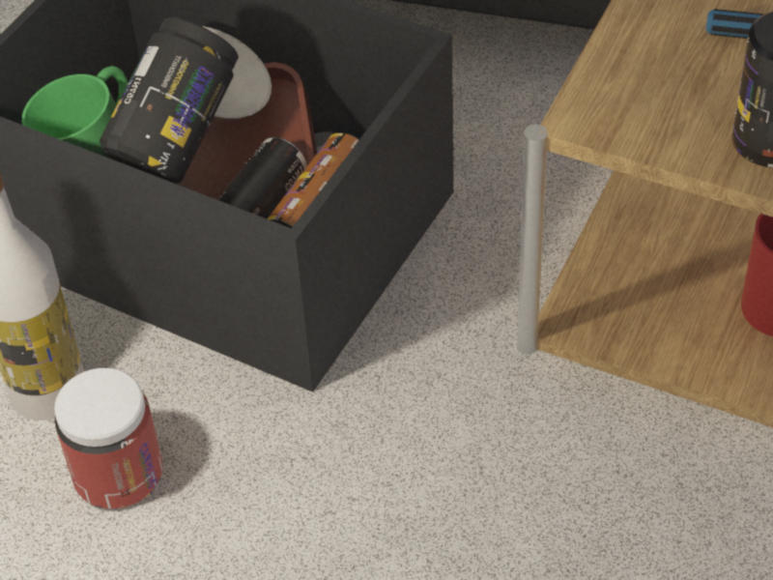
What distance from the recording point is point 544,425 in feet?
5.344

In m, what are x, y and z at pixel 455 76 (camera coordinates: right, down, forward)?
(0.078, -0.242, 1.949)

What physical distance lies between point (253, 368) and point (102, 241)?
19.2 centimetres

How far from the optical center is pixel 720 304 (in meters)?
1.694

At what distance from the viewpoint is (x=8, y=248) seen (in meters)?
1.495

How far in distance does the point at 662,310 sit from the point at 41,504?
62.7cm

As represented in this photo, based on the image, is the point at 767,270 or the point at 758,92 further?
the point at 767,270

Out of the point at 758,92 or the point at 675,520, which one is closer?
the point at 758,92

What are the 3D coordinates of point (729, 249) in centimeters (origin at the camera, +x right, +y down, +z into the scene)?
(34.7, -4.1, 174.1)

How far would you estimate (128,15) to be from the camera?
6.141 ft

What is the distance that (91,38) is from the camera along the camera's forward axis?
1820mm

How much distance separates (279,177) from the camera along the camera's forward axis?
65.41 inches

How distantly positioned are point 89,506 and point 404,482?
0.292 m

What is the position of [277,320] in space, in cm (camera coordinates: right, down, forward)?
(-10.2, 2.8, 160.4)

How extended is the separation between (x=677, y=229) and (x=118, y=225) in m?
0.569

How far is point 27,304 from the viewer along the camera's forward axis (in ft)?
5.016

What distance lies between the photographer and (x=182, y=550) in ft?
5.098

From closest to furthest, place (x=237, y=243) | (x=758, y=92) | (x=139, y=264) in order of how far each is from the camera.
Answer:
(x=758, y=92)
(x=237, y=243)
(x=139, y=264)

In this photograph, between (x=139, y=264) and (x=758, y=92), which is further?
(x=139, y=264)

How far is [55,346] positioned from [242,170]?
24.9 centimetres

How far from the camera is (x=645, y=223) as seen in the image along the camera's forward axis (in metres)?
1.768

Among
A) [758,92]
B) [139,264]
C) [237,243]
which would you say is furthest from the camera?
[139,264]

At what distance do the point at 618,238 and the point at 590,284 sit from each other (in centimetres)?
7.0
